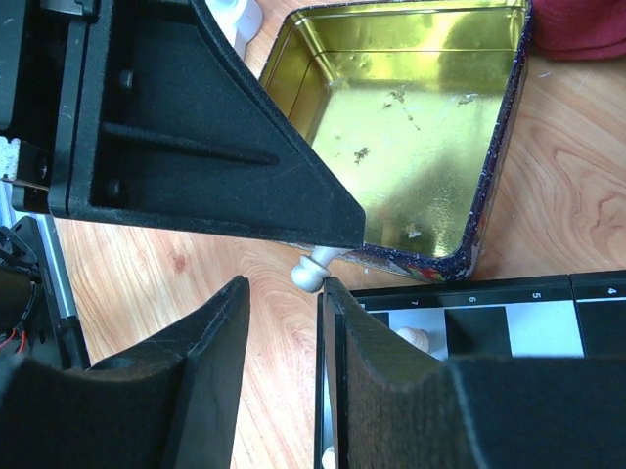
forward distance from the jaw tips along the gripper's pointing direction to the red garment at column 587, row 29 ... 16.0 cm
jaw tip to the gold tin at column 390, row 78 distance ... 23.1 cm
sideways offset of the red garment at column 587, row 29 from fingertips ... right by 16.7 cm
